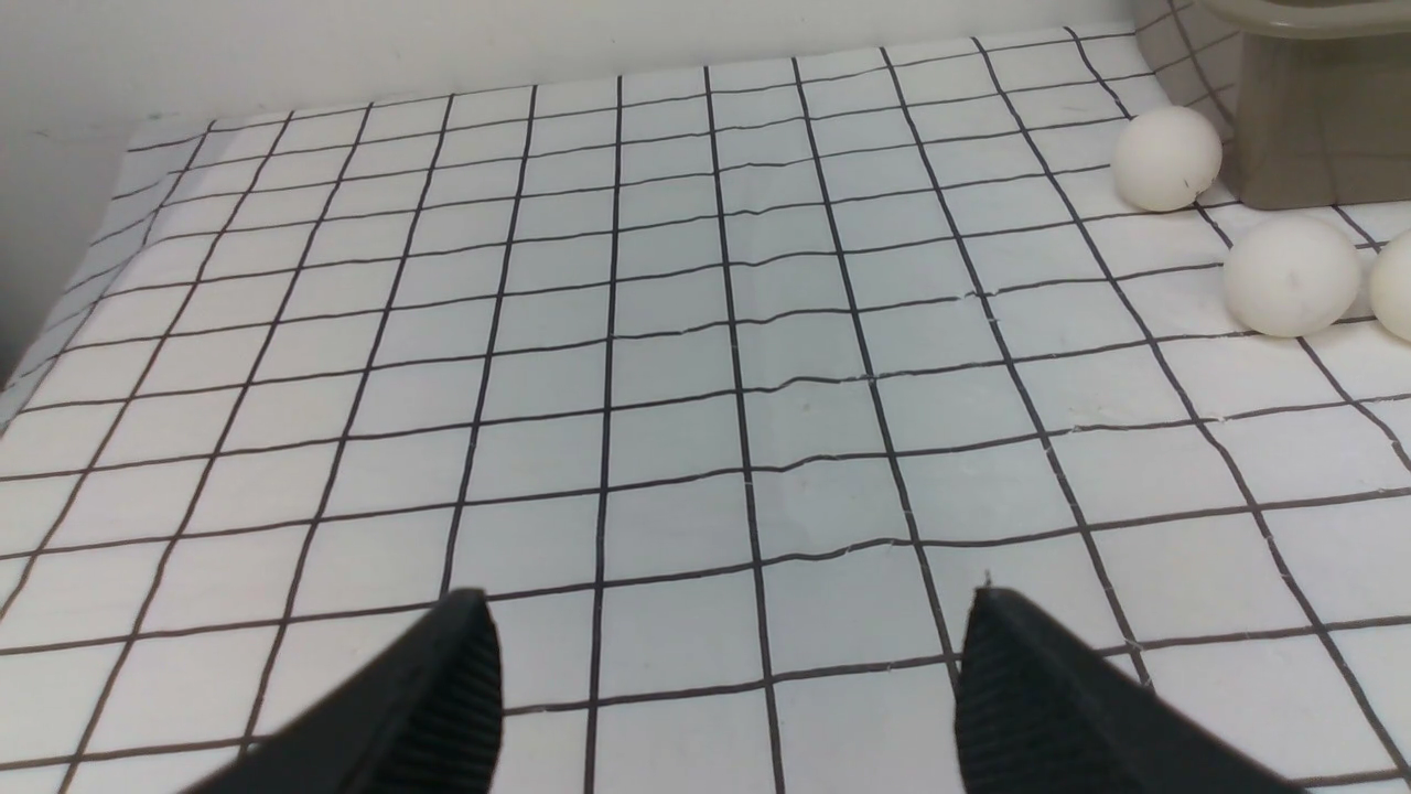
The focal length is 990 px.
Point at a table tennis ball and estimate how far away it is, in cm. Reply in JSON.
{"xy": [1169, 152], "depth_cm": 38.3}
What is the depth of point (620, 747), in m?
0.26
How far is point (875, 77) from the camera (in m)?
0.53
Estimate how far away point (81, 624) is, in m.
0.31
